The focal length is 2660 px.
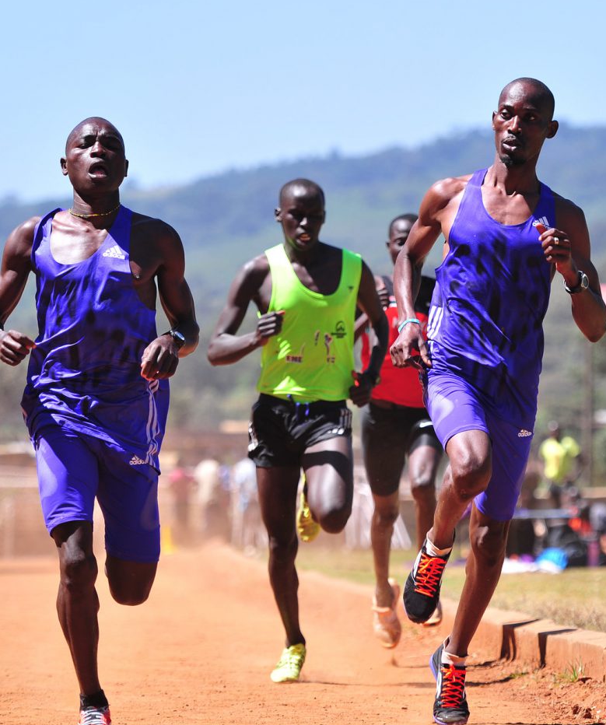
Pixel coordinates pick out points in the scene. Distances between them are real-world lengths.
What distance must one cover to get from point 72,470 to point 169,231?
54.7 inches

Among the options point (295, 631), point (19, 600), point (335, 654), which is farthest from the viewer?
point (19, 600)

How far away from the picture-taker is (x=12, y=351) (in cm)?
1057

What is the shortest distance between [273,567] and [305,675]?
0.89 metres

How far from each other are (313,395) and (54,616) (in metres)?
8.11

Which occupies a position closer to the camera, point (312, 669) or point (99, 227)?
point (99, 227)

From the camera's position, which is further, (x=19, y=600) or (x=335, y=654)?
(x=19, y=600)

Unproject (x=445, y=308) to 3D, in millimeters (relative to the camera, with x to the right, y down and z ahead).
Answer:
(606, -230, 11339)

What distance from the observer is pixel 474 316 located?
36.4ft

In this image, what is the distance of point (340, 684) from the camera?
14.8 metres

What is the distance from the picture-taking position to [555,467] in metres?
44.8

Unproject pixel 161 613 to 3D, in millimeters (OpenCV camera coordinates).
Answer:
(-1252, 2218, 23552)

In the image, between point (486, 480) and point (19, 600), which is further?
point (19, 600)

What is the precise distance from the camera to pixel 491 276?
11043mm

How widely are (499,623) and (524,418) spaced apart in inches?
198

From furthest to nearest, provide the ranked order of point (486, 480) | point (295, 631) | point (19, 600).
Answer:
1. point (19, 600)
2. point (295, 631)
3. point (486, 480)

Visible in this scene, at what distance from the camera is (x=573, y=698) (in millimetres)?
12812

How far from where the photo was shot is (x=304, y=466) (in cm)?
1443

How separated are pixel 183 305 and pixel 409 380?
4800 mm

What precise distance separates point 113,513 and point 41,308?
93 centimetres

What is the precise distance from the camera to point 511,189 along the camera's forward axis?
447 inches

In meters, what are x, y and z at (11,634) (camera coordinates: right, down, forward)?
(-2.12, 1.98, 19.39)

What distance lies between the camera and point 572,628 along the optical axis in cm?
1501
